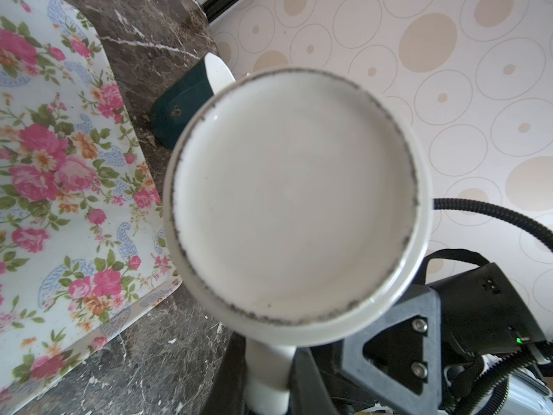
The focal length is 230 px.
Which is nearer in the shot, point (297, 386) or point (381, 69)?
point (297, 386)

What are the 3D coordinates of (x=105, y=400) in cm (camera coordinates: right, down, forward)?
(-13.8, 14.5, 17.9)

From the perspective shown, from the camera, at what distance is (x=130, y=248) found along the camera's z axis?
0.748 feet

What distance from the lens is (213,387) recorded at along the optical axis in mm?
60

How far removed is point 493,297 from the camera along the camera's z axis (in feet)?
0.602

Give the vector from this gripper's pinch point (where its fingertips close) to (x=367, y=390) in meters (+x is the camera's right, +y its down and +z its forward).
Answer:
(0.047, 0.027, 0.014)

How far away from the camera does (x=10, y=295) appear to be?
0.144m

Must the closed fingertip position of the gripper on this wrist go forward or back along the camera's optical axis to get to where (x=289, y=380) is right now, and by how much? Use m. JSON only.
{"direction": "back", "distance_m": 0.029}

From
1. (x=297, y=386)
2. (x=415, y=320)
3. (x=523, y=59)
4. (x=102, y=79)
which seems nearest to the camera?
(x=297, y=386)

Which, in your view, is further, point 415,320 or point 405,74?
point 405,74

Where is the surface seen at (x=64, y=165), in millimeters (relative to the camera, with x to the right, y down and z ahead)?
(-186, -34, 193)

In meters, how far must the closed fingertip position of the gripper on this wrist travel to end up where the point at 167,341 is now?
0.202

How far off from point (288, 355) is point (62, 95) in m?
0.284

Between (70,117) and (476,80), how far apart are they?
691mm

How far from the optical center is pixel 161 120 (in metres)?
0.285

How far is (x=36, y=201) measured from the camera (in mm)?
169

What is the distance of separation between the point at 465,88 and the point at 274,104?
2.062 feet

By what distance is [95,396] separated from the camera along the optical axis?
17.4 centimetres

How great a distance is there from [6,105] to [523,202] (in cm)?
80.6

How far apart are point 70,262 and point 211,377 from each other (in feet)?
0.667

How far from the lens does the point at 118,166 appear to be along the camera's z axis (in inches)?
9.45

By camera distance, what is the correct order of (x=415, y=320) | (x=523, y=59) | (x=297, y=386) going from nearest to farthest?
(x=297, y=386) → (x=415, y=320) → (x=523, y=59)

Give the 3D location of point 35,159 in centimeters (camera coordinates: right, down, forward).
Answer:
(-19.3, -3.6, 17.5)

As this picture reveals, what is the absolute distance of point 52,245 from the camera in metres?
0.171

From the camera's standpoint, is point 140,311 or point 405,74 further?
point 405,74

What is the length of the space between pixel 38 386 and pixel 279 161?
20.6 centimetres

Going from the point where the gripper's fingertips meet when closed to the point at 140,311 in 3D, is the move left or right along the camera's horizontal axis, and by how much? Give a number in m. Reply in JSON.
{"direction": "left", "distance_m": 0.120}
